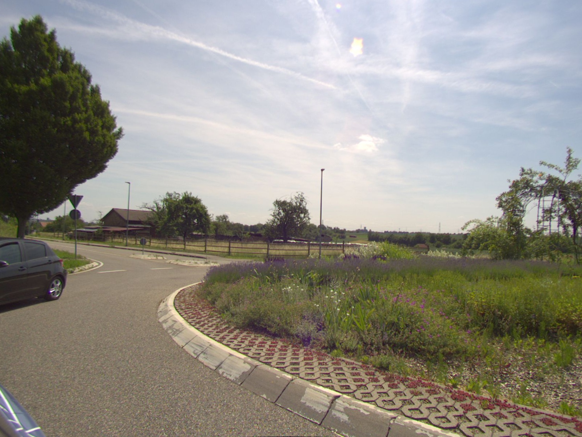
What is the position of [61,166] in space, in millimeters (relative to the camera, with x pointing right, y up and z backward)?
(-10342, 2256, -16331)

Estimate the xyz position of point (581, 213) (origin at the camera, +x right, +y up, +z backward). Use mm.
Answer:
(9500, 167, -11861)

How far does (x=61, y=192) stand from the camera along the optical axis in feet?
55.4

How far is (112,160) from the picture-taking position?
19.2 metres

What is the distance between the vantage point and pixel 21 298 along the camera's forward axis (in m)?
7.61

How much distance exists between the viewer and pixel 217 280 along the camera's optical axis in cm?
1489

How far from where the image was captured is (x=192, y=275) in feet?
57.1

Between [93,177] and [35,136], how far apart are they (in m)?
4.13

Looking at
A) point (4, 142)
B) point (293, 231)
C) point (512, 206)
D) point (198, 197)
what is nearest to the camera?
point (512, 206)

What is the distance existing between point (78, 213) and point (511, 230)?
2072 centimetres

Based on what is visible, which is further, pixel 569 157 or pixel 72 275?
pixel 569 157

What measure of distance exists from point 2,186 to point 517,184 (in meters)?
19.7

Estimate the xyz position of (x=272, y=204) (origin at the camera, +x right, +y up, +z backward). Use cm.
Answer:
(-257, 190, -5113)

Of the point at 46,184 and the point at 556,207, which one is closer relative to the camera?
the point at 556,207

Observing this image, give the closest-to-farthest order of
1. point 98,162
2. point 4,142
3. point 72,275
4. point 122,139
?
point 72,275 → point 4,142 → point 98,162 → point 122,139

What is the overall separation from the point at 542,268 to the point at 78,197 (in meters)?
21.4

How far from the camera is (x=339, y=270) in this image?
7217 millimetres

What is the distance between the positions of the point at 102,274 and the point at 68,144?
18.8 feet

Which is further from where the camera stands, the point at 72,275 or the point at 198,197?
the point at 198,197

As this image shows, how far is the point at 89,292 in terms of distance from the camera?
10.3 metres

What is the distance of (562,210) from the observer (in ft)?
39.4

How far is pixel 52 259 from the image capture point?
8661mm

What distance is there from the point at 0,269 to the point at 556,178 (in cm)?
1470
